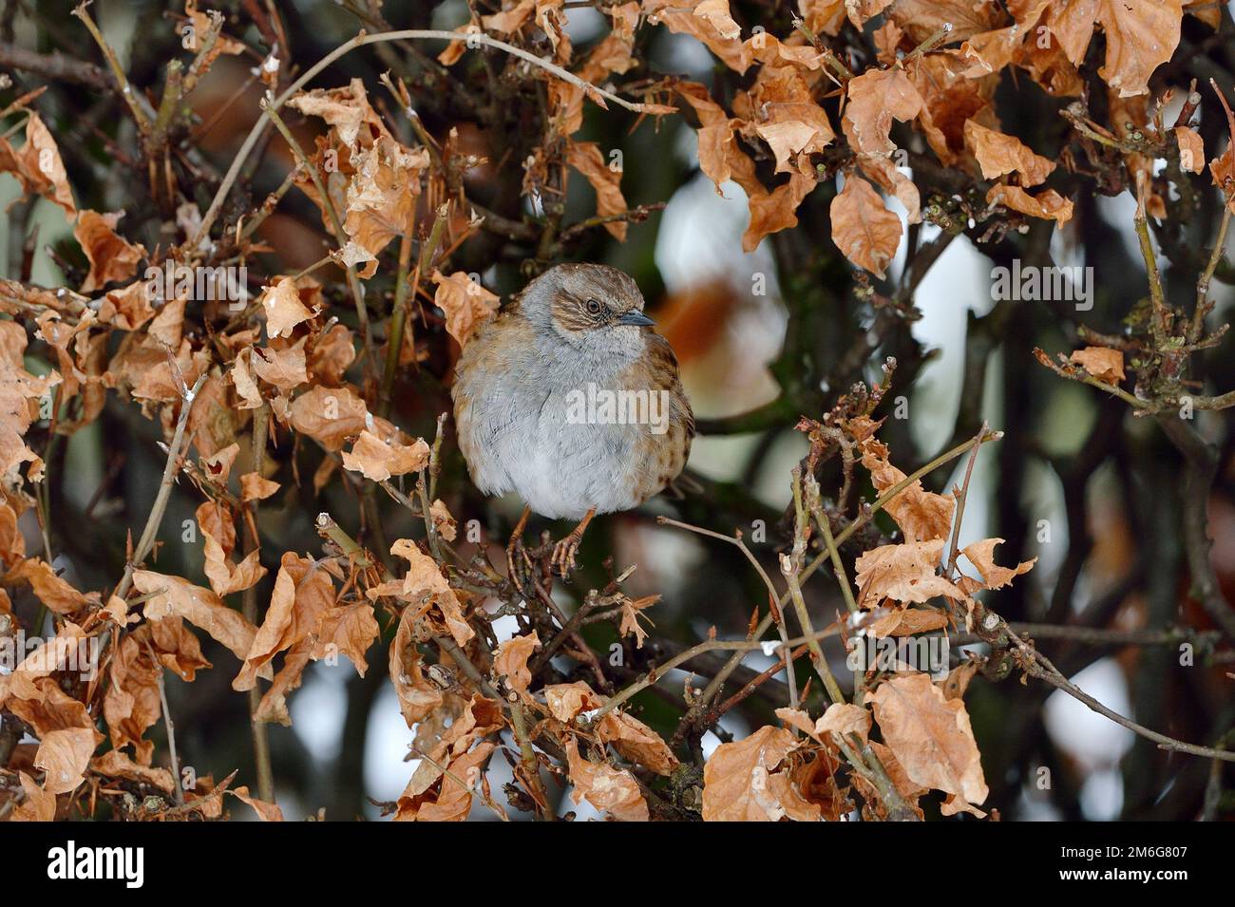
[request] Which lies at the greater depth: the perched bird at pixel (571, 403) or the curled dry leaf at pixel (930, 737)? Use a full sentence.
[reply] Seen from the camera, of the perched bird at pixel (571, 403) and the curled dry leaf at pixel (930, 737) the further one is the perched bird.
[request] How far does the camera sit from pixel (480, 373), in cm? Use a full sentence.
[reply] The z-distance from the camera to pixel (480, 373) is 54.5 cm.
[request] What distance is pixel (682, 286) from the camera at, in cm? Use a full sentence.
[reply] Along the camera's viewing axis, pixel (682, 286) is 61.6 cm out.
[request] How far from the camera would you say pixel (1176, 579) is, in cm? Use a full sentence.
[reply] Pixel (1176, 579) is at a depth of 59.7 cm.
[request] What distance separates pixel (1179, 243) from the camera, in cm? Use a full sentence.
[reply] The picture puts pixel (1179, 243) at a depth of 55.2 cm.
